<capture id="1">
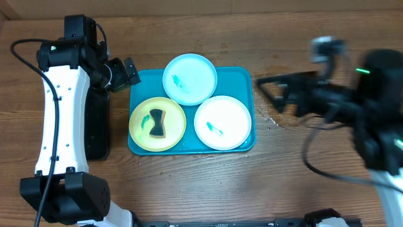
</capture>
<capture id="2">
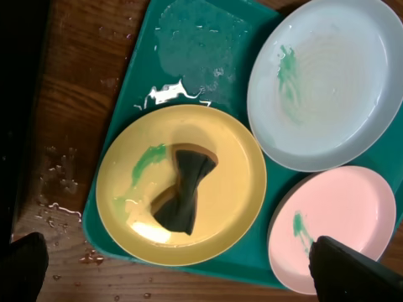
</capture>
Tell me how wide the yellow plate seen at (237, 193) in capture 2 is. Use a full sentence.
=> The estimated width of the yellow plate seen at (237, 193) in capture 2 is 18.7 cm.
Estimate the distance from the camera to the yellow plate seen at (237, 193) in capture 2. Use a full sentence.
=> Seen from the camera, the yellow plate seen at (237, 193) in capture 2 lies at a depth of 32.6 cm.
